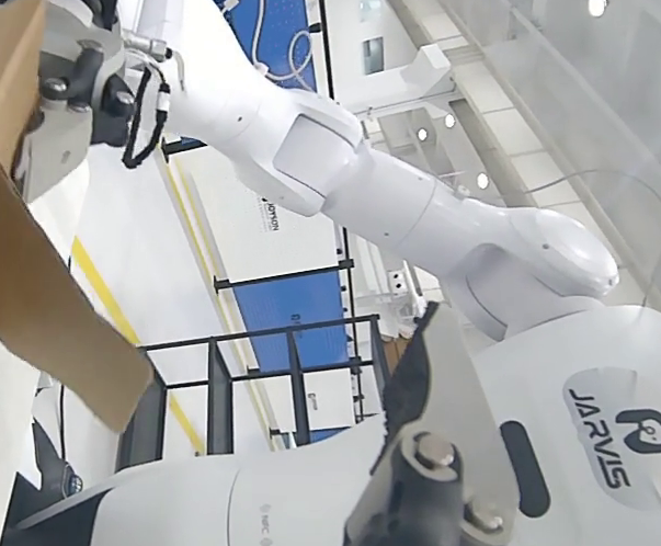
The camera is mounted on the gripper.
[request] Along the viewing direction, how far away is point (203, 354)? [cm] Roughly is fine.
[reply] Approximately 296 cm
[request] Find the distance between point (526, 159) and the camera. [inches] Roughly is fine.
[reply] Approximately 224 in
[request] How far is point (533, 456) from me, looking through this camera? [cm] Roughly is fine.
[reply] Approximately 43 cm
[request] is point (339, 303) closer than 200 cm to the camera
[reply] No
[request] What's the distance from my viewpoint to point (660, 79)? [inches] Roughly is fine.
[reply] Approximately 180 in
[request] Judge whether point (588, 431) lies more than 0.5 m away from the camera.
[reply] No
